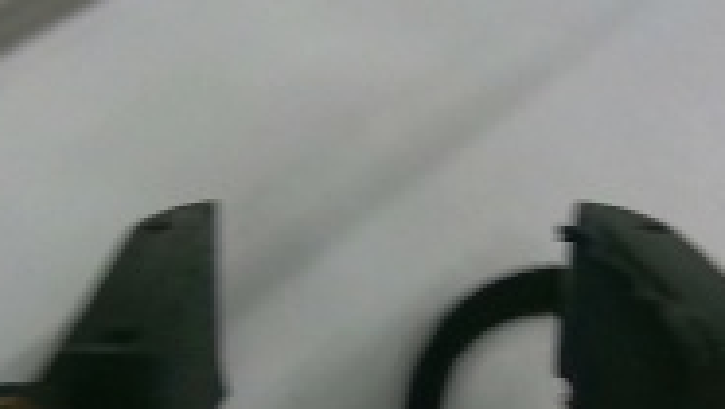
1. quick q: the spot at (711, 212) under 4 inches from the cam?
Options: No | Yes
No
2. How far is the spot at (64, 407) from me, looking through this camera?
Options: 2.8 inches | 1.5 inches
2.8 inches
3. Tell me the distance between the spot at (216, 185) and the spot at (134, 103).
0.9 inches
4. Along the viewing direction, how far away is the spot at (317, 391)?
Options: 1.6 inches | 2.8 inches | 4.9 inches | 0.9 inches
4.9 inches
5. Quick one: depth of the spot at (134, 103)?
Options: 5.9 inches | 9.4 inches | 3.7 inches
5.9 inches
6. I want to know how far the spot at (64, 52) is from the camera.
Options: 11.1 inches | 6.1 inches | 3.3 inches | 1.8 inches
6.1 inches
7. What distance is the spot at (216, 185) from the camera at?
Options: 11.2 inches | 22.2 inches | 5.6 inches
5.6 inches
